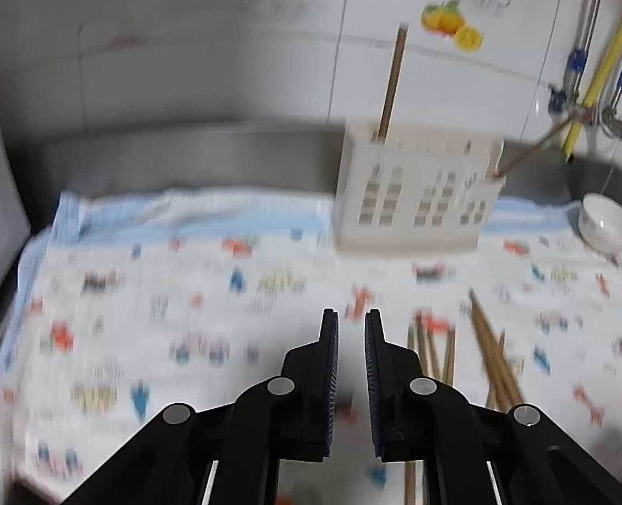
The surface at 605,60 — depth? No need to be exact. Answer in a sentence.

The estimated depth of the surface at 605,60 from the camera is 0.34 metres.

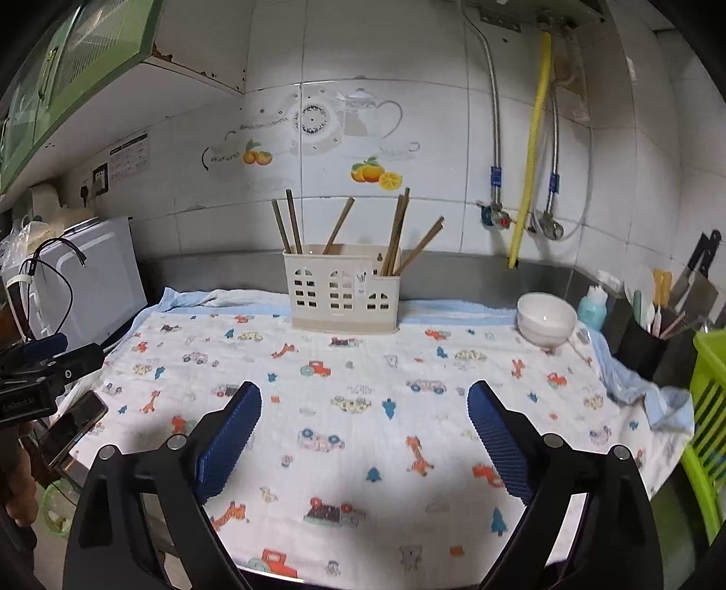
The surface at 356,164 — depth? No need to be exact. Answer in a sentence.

The estimated depth of the surface at 356,164 from the camera is 0.49 metres.

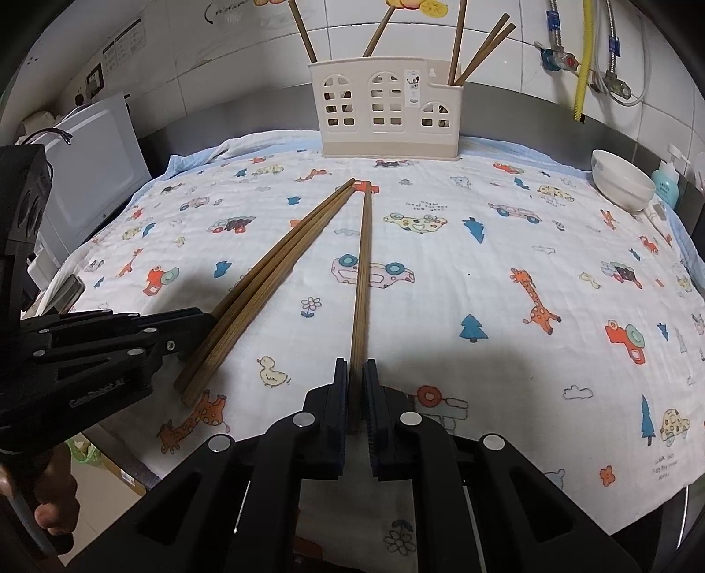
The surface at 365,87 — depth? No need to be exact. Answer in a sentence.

The estimated depth of the surface at 365,87 from the camera is 0.26 metres.

